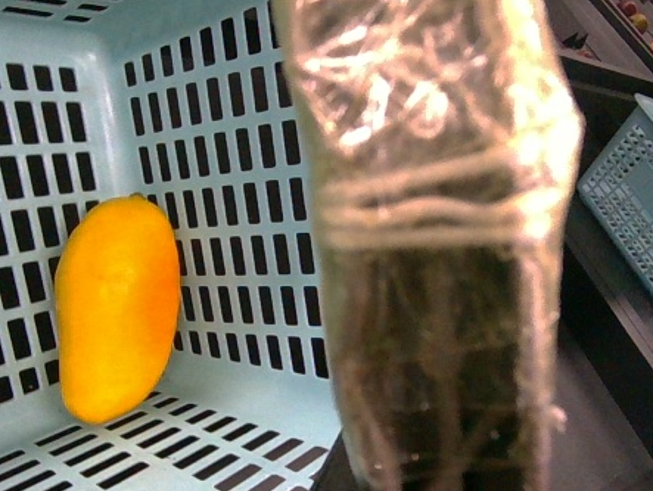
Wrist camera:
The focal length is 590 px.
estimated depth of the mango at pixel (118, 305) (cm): 28.9
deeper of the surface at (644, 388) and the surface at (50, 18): surface at (644, 388)
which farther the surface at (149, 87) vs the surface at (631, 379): surface at (631, 379)
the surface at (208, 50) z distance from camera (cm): 28.9
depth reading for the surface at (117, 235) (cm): 29.6
